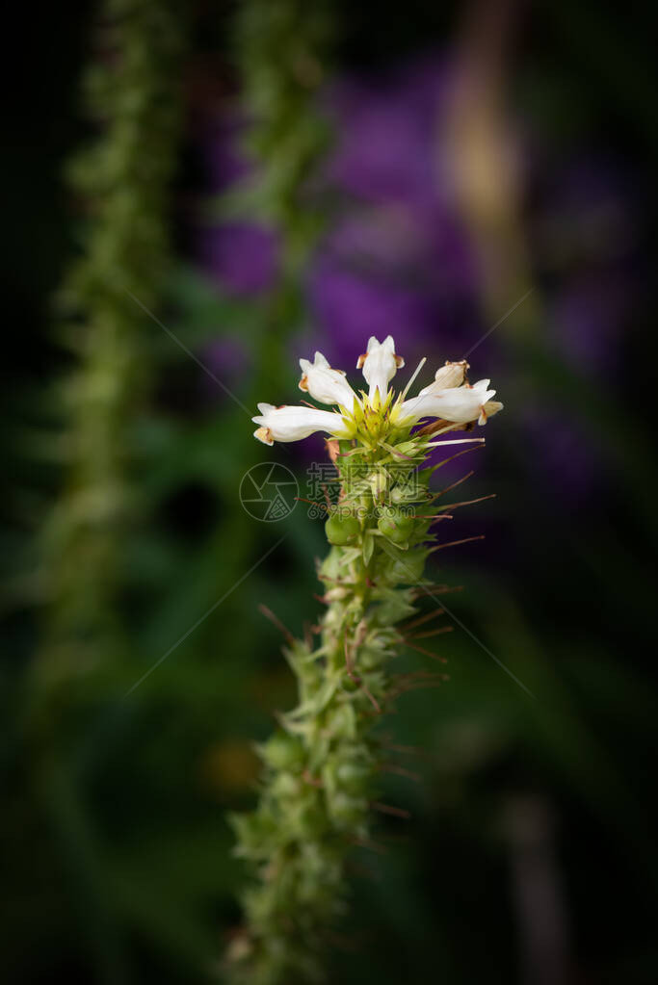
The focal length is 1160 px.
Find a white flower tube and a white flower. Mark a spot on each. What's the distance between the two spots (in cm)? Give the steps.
White flower tube: pixel (297, 424), depth ≈ 15.3 cm
White flower: pixel (379, 412), depth ≈ 15.4 cm
Difference in the image plane ≈ 1.1 cm
Depth difference = 15.4 - 15.3 = 0.1 cm
Total distance = sqrt(difference in the image plane^2 + depth difference^2) = sqrt(1.1^2 + 0.1^2) = 1.1 cm
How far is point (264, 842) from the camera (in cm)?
18.6
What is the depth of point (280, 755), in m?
0.17
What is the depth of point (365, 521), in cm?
15.0
